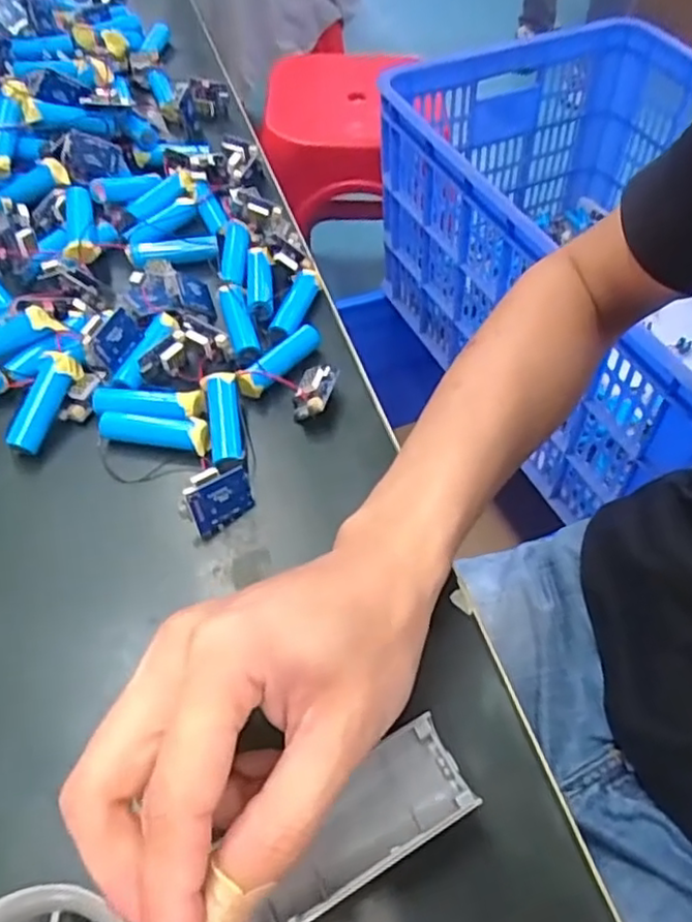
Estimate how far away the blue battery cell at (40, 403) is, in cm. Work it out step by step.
Edges: (69, 355), (17, 452)
Real size ~ 5.3 cm
Size in the image = sqrt((69 - 17)**2 + (452 - 355)**2) = 110 px
Focal length ~ 680 px
Distance = focal length * real size / size in the image = 680 * 5.3 / 110 = 32.8 cm
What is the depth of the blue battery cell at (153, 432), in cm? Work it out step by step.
Edges: (98, 420), (209, 440)
Real size ~ 5.5 cm
Size in the image = sqrt((209 - 98)**2 + (440 - 420)**2) = 113 px
Distance = focal length * real size / size in the image = 680 * 5.5 / 113 = 33.1 cm
